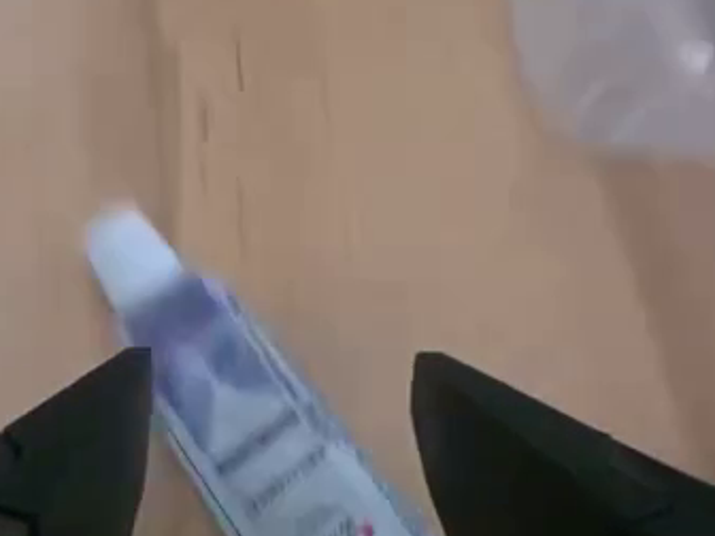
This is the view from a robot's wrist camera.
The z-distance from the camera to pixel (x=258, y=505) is 12.9 cm.
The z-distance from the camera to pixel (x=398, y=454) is 15.1 cm.
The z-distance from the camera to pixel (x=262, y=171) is 17.2 cm.
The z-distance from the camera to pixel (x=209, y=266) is 15.8 cm.
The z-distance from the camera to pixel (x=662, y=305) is 18.1 cm.
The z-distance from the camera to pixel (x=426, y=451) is 10.3 cm.
